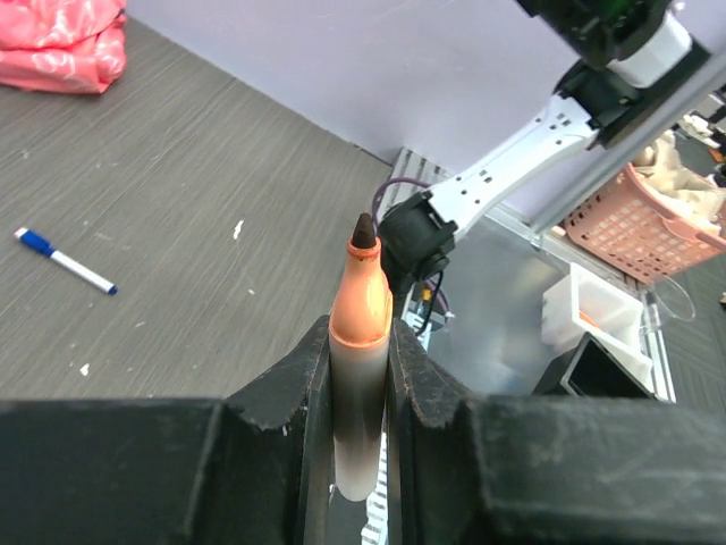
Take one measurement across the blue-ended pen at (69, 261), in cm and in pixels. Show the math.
Real size: about 11.1 cm
Endpoints: (17, 231), (117, 290)
Size in the image = sqrt((117 - 17)^2 + (290 - 231)^2) = 116 px
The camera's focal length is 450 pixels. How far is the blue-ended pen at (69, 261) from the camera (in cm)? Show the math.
Depth = focal length * real size / size in the image = 450 * 11.1 / 116 = 43.1 cm
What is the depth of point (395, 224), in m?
0.51
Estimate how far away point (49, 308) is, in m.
0.42
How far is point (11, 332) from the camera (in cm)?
39.9
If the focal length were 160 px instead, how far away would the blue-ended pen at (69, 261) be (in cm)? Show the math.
Depth = focal length * real size / size in the image = 160 * 11.1 / 116 = 15.3 cm
